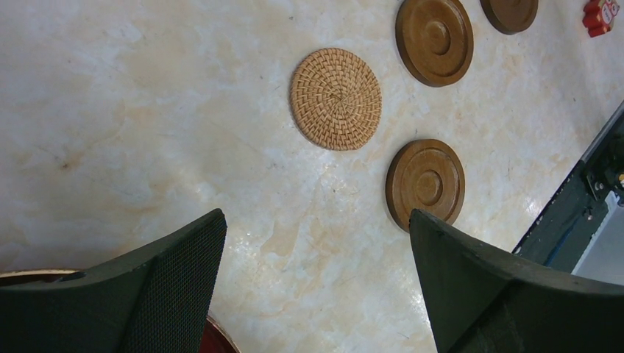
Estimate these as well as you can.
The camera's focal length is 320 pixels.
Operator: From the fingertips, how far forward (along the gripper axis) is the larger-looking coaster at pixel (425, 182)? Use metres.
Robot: 0.142 metres
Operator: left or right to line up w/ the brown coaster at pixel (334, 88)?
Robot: right
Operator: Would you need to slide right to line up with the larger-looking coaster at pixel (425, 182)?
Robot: yes
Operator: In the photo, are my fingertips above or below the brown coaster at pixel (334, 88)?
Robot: below
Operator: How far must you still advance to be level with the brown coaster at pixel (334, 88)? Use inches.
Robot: 7.0 inches
